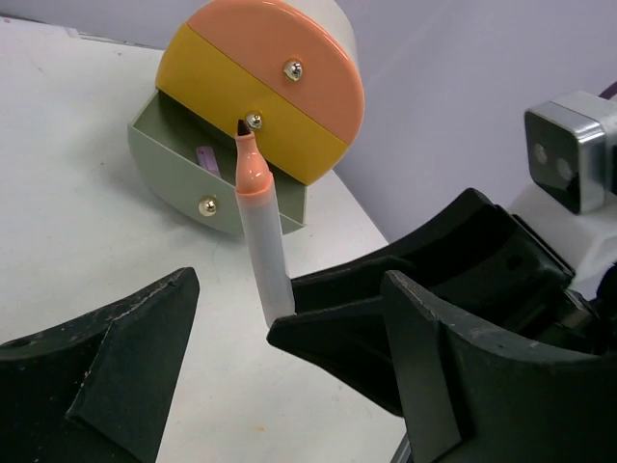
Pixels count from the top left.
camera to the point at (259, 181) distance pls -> Approximately 14.3 centimetres.
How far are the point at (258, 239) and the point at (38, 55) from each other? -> I get 49.3 centimetres.
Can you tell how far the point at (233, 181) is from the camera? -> Approximately 52.0 centimetres.
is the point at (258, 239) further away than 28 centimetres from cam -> no
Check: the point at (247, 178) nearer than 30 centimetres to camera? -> yes
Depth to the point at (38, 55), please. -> 46.6 centimetres.
